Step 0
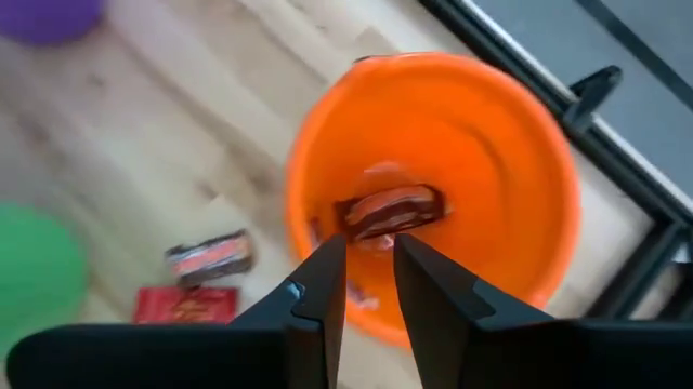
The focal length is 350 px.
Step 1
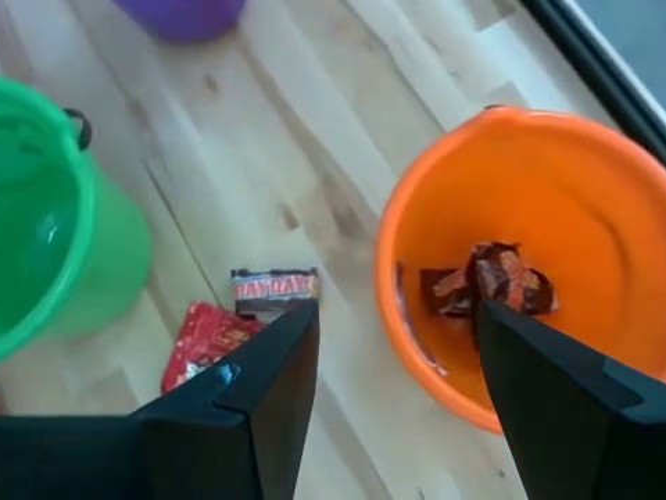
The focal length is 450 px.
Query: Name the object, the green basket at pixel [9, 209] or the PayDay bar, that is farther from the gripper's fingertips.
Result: the green basket
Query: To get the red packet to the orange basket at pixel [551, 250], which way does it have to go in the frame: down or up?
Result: up
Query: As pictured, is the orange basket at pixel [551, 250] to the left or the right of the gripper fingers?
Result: right
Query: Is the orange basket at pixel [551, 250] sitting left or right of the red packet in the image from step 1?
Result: right
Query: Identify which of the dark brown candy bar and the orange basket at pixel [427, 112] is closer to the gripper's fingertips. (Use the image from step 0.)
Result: the orange basket
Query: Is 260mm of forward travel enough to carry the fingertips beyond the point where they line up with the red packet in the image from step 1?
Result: yes
